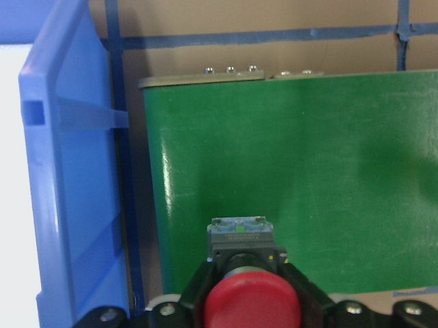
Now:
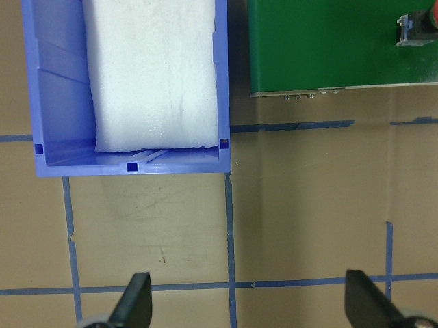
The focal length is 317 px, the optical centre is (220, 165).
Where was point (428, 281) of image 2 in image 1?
out of view
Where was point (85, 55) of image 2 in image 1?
out of view
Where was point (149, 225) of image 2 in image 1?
out of view
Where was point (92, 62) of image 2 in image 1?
out of view
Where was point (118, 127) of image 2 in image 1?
out of view
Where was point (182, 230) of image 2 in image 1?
out of view
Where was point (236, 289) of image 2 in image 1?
out of view
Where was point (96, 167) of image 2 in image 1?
out of view
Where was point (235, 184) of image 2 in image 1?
out of view
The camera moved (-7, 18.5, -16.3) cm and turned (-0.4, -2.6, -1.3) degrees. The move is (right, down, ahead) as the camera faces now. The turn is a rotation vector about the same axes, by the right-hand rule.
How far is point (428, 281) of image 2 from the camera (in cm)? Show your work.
Match in image 1: out of view, so can't triangulate
Estimated depth ~ 48.9 cm
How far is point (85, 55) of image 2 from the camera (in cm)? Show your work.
Match in image 1: out of view, so can't triangulate
Estimated depth ~ 41.4 cm
